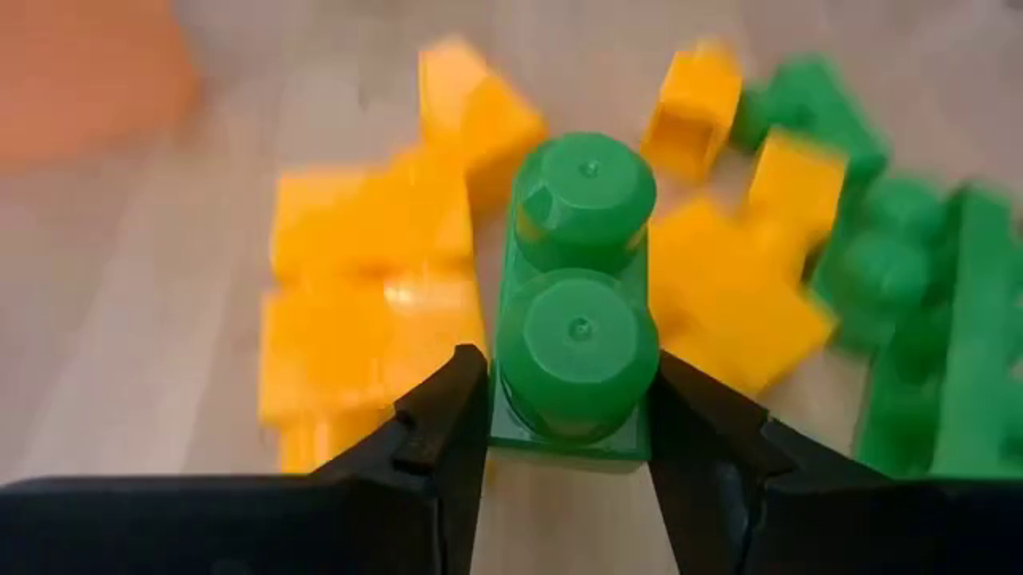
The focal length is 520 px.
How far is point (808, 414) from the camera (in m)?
0.176
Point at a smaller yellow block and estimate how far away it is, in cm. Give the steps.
Position in the image: (793, 194)
Endpoints: (749, 193), (834, 221)
Size in the image = √((834 − 749)² + (221 − 193)²) = 89 px
Real size ≈ 3.0 cm
Distance = focal length × real size ÷ size in the image = 520 × 3.0 ÷ 89 = 17.5 cm
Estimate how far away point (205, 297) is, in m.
0.184
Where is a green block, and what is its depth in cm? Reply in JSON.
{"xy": [577, 348], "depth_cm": 7.6}
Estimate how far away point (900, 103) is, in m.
0.264
